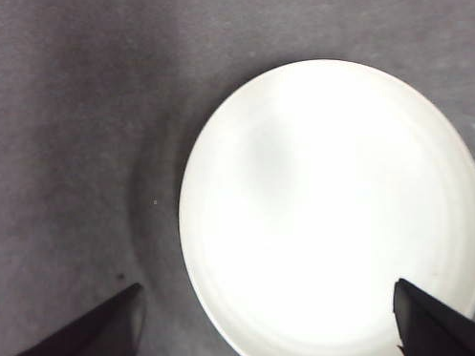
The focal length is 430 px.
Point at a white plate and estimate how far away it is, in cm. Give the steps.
Location: (331, 188)
Edges: (223, 334), (441, 113)
Apparent size = √((441 − 223)² + (334 − 113)²) = 310 px
Real size ≈ 20.4 cm
Distance from the camera = focal length × real size / apparent size = 430 × 20.4 / 310 = 28.3 cm
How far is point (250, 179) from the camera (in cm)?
28.1
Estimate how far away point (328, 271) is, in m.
0.283
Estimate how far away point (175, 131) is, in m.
0.278
